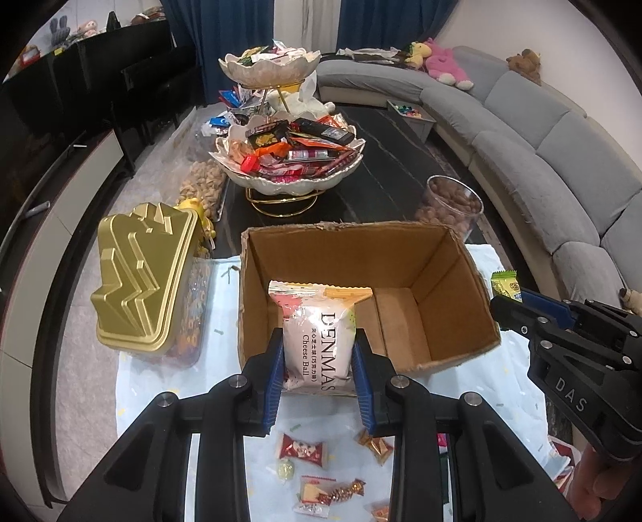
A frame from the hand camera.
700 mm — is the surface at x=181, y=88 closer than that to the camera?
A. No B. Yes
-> A
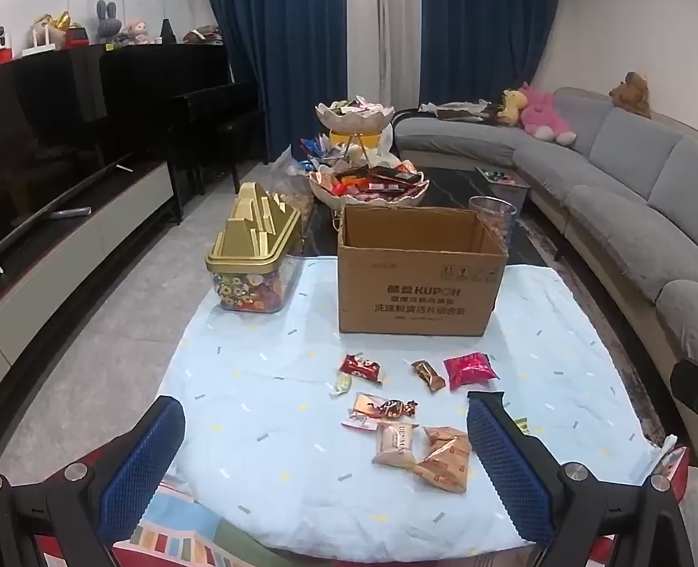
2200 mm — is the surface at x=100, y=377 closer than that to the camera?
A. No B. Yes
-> B
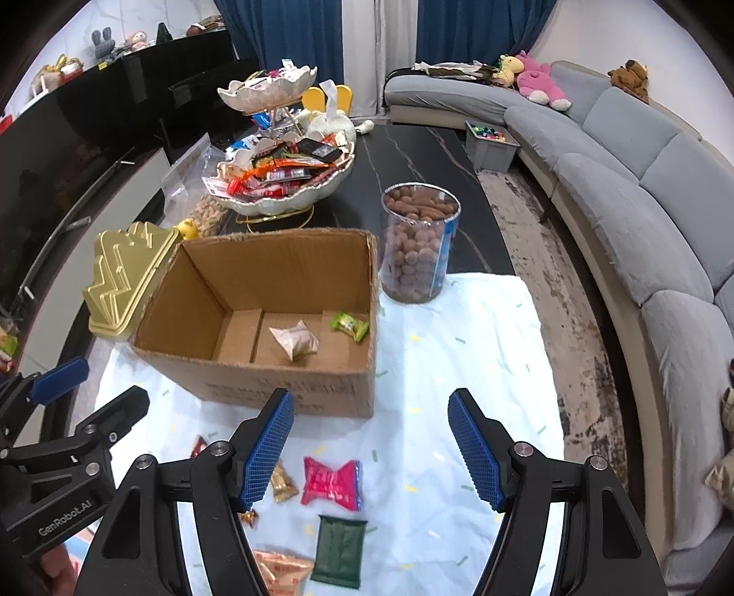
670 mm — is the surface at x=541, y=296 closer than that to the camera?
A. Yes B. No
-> B
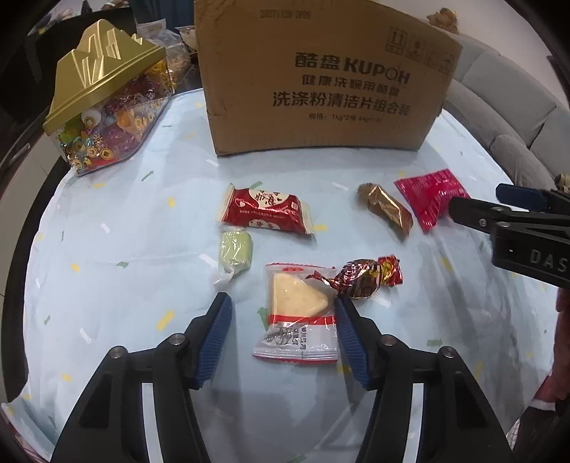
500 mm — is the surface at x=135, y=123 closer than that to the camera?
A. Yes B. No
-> A
